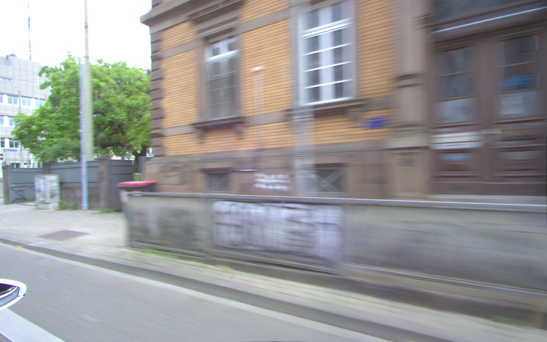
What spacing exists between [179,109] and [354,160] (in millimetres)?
5573

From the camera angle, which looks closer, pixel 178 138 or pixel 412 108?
pixel 412 108

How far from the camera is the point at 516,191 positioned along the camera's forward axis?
5.09m

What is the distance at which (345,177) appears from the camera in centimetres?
592

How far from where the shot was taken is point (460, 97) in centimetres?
550

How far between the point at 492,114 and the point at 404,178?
2.09m

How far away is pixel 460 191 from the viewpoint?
5502mm

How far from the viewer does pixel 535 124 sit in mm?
4985

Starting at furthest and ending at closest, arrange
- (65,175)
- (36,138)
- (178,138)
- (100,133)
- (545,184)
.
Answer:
1. (100,133)
2. (36,138)
3. (65,175)
4. (178,138)
5. (545,184)

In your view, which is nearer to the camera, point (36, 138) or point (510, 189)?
point (510, 189)

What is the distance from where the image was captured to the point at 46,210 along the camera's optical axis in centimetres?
1102

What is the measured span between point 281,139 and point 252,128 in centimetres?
90

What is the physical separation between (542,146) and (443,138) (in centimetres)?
148

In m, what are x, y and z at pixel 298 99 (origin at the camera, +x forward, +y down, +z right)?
(3.60, -0.95, 0.32)

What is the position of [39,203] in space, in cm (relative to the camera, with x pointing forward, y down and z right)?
(1347, 125, -1129)

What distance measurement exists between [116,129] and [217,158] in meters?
21.9

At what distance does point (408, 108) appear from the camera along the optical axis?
5.10 metres

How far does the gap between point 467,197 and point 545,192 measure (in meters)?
1.22

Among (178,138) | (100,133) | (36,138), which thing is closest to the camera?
(178,138)

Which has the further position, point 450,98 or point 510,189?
point 450,98

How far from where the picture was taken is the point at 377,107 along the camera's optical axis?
18.9ft

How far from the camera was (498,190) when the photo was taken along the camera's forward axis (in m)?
5.22

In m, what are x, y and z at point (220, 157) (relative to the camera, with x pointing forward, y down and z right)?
(7.56, -0.50, -1.43)
